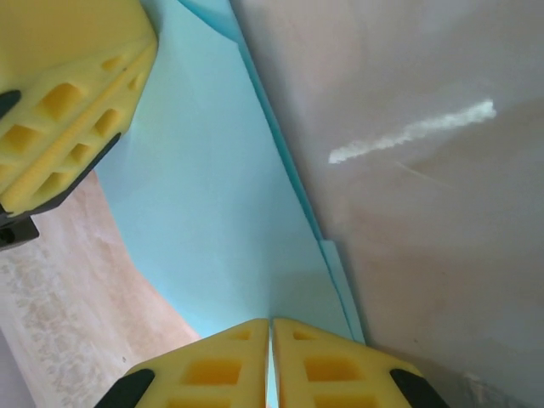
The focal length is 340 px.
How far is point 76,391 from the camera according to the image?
0.287 m

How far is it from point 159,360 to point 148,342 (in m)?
0.102

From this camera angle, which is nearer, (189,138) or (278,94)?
(278,94)

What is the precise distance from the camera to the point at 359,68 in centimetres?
6.1

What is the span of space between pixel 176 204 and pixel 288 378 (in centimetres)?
6.6

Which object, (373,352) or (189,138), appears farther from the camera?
(189,138)

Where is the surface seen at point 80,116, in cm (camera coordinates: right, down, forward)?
(-4.8, -2.3, 8.3)

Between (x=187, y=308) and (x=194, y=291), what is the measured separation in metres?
0.011

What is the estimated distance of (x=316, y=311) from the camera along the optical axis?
3.30 inches

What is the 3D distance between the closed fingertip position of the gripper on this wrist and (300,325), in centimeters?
1.3

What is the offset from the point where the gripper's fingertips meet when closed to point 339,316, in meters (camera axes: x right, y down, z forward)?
(0.015, -0.009, -0.013)

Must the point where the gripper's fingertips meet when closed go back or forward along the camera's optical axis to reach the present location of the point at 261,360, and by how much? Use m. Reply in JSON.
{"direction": "back", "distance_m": 0.025}

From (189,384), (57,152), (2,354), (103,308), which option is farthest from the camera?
(2,354)

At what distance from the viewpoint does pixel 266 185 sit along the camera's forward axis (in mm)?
81

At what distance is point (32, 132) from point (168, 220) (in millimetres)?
49

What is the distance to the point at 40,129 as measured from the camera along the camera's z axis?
0.072 m

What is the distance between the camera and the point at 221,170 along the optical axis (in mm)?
89

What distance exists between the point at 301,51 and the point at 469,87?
32 millimetres

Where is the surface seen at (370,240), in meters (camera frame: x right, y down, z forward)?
(0.020, 0.007, 0.069)

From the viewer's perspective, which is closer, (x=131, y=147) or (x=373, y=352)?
(x=373, y=352)

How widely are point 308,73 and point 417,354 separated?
0.206ft

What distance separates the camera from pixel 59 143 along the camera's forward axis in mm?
83

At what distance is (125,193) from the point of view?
0.125 meters

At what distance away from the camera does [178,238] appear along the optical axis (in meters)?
0.112

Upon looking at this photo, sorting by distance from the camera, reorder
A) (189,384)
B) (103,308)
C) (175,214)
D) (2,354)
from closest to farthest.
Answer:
(189,384), (175,214), (103,308), (2,354)

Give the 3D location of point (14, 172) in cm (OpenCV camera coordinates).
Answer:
(-6.0, -0.8, 7.6)

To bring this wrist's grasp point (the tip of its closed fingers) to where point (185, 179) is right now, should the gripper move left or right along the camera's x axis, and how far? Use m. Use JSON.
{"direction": "left", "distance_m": 0.026}
